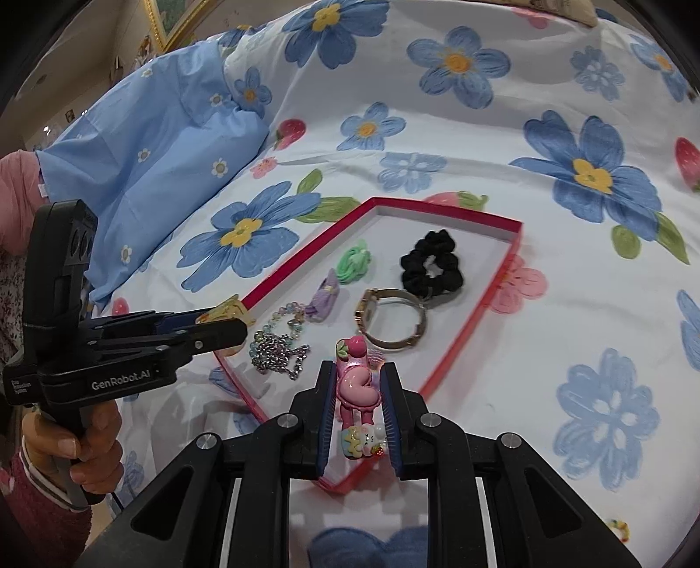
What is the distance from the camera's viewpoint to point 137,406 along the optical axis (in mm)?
188

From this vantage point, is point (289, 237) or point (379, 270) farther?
point (289, 237)

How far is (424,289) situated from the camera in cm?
22.6

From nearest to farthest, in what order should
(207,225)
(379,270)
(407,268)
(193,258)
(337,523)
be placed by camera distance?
(337,523) < (407,268) < (379,270) < (193,258) < (207,225)

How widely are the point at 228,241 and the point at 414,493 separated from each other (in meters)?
0.444

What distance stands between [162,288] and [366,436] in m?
0.434

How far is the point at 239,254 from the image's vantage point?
0.383m

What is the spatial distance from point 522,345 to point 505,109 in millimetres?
408

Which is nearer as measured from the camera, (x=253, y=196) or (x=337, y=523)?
(x=337, y=523)

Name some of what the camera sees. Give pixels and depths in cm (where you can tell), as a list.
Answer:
- pink decorated hair clip (356, 389): 11.5 cm
- blue pillow (145, 143)

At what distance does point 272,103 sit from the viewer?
55.4 centimetres

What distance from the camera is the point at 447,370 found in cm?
18.3

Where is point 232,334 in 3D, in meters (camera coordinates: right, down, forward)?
(-0.082, 0.023, 0.166)

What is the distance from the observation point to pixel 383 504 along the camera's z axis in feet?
0.421

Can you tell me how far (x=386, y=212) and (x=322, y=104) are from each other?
37.2 centimetres

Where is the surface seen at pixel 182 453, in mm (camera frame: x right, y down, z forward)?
(-50, 44, 56)

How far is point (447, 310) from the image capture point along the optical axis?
0.727ft

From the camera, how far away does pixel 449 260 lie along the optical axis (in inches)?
9.23
